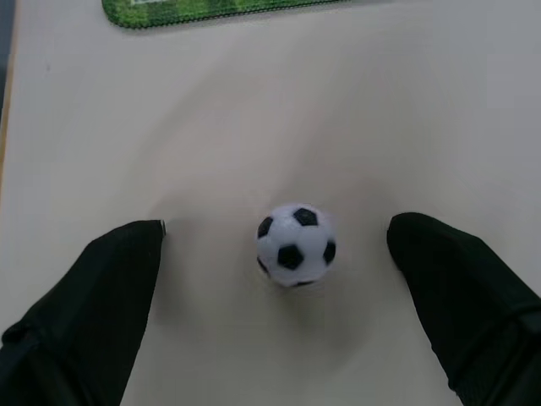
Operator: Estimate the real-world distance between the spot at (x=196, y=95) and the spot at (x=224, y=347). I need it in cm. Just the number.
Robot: 8.4
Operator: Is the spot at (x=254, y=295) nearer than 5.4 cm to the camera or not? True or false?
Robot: False
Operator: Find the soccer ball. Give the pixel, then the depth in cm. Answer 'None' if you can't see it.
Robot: (x=295, y=244), 8.5 cm
